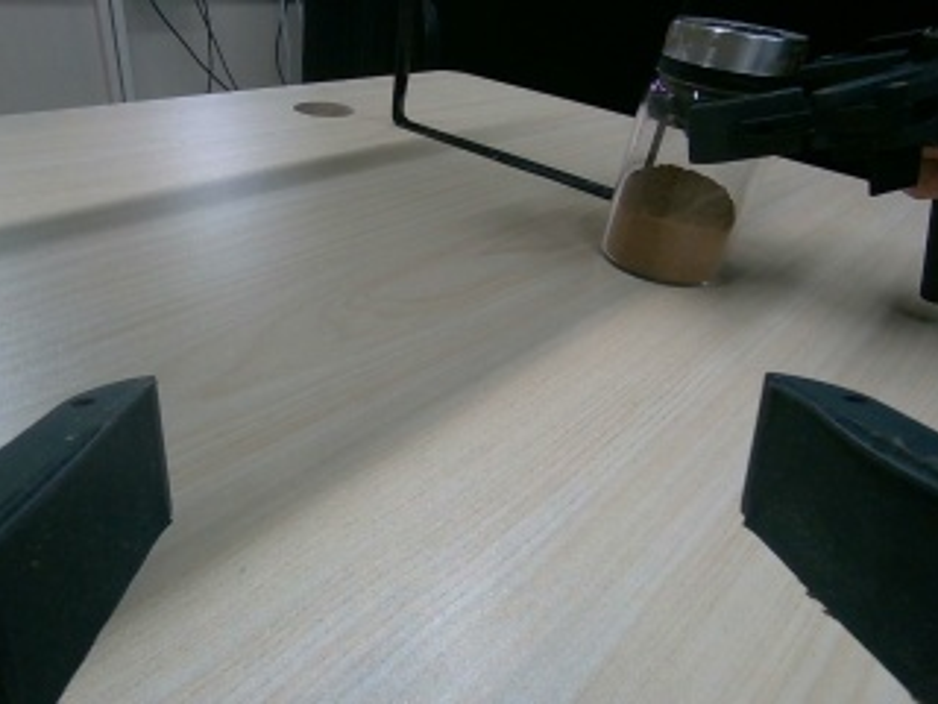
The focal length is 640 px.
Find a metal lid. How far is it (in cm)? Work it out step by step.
Location: (740, 48)
Opposite edges: (665, 36), (801, 58)
Span in the image = sqrt((801 - 665)^2 + (58 - 36)^2) = 138 px
Real span ≈ 5.2 cm
Depth = focal length * real span / span in the image = 640 * 5.2 / 138 = 24.1 cm
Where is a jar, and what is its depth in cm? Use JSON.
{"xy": [678, 198], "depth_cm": 28.0}
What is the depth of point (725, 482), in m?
0.19
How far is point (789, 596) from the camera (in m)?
0.16
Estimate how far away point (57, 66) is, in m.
1.44
